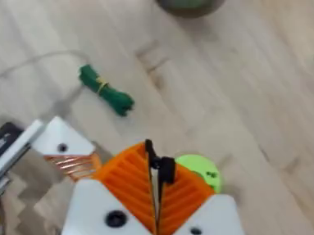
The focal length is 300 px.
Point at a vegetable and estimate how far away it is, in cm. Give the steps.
Location: (105, 88)
Endpoints: (80, 67), (130, 110)
Size in pixels = sqrt((130 - 80)**2 + (110 - 67)**2) = 66 px
Real size ~ 10.2 cm
Depth = focal length * real size / size in pixels = 300 * 10.2 / 66 = 46.4 cm
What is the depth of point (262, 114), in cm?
48.5
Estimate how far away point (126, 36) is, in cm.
49.9
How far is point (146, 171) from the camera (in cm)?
17.3
